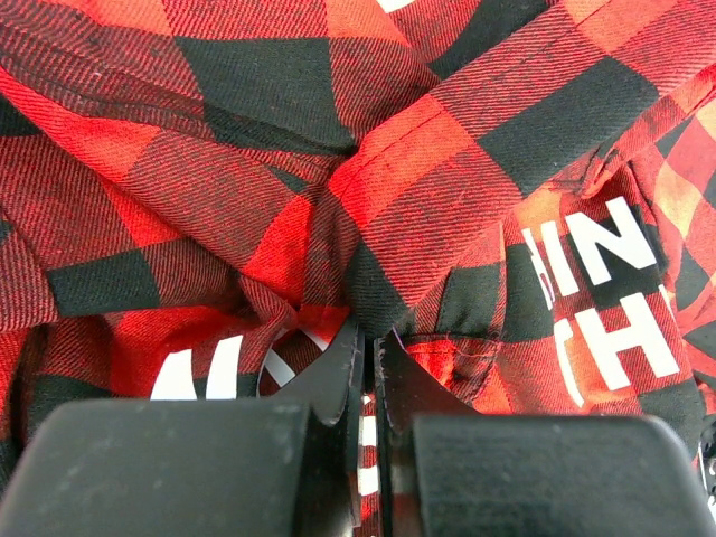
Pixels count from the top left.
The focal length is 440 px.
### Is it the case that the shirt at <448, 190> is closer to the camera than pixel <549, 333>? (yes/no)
Yes.

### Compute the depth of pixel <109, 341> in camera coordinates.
11.5 cm.

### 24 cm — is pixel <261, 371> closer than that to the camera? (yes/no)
Yes.

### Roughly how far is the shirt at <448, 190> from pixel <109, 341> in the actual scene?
9.8 cm.

